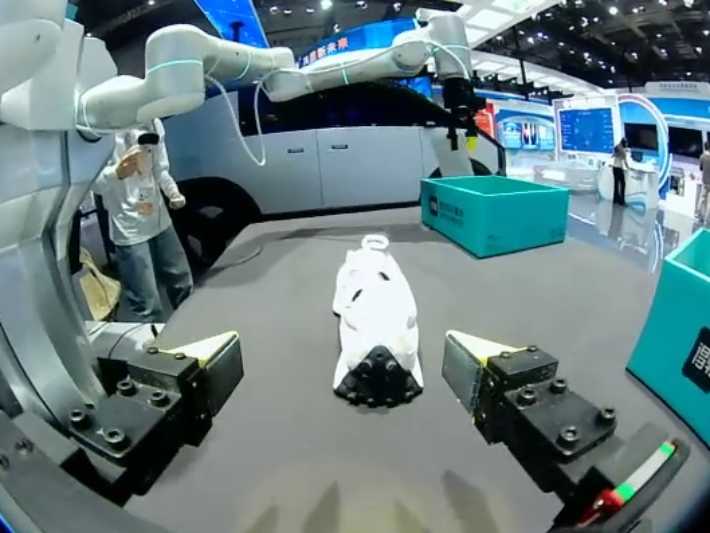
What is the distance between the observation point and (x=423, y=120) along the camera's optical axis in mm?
2619

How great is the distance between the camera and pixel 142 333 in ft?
2.374

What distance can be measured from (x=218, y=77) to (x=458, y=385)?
69.3 cm

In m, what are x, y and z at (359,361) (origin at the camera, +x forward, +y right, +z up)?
(0.243, 0.004, -0.085)

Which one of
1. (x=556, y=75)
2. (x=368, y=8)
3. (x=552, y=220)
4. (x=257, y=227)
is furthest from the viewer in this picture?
(x=556, y=75)

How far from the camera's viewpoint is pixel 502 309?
394mm

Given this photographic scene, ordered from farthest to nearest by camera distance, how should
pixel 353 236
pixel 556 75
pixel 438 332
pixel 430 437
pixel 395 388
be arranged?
pixel 556 75 → pixel 353 236 → pixel 438 332 → pixel 395 388 → pixel 430 437

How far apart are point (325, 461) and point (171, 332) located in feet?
1.085

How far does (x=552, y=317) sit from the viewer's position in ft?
1.138

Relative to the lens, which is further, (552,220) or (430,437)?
(552,220)

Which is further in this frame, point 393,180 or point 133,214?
point 393,180

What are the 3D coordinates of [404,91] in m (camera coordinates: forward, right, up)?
(2.471, 0.526, 1.755)

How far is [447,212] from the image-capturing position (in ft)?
2.320

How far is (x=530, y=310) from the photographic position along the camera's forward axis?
37.3 cm

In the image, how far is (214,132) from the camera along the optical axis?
2295 millimetres

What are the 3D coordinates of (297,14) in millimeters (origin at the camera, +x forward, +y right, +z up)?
(4206, -1196, 5353)

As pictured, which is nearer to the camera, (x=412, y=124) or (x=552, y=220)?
(x=552, y=220)

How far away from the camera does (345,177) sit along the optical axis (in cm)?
267.5

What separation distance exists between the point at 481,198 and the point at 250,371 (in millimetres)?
521

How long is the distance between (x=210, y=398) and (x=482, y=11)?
24.255ft

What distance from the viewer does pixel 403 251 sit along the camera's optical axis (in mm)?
673

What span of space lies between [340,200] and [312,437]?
265.9 cm

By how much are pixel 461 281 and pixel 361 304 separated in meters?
0.298
